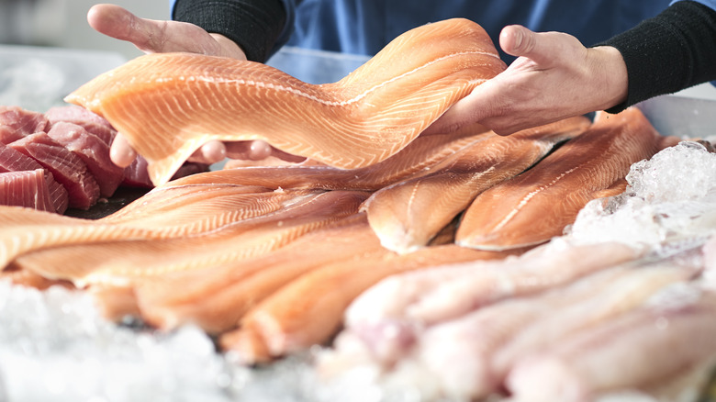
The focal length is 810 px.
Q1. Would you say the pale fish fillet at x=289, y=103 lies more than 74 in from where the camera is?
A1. No

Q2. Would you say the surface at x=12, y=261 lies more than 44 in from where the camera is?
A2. No

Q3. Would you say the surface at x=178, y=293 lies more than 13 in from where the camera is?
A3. Yes

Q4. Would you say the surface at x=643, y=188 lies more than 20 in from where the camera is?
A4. Yes

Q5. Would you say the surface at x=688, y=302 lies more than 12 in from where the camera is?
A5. Yes

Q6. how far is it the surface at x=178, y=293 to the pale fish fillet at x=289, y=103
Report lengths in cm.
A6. Approx. 24.5 cm

